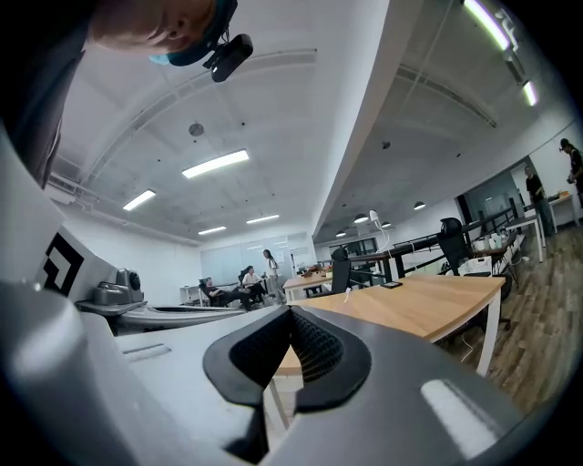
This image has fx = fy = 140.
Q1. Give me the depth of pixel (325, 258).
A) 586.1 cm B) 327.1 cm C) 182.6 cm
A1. A) 586.1 cm

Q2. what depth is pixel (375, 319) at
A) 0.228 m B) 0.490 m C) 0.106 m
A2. B) 0.490 m

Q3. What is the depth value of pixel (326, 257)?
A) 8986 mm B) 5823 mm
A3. B) 5823 mm

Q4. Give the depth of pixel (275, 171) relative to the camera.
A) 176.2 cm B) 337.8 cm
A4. B) 337.8 cm

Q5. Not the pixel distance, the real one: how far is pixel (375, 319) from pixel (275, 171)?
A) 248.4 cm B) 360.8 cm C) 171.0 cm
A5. B) 360.8 cm

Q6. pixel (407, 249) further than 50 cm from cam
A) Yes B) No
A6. A) Yes

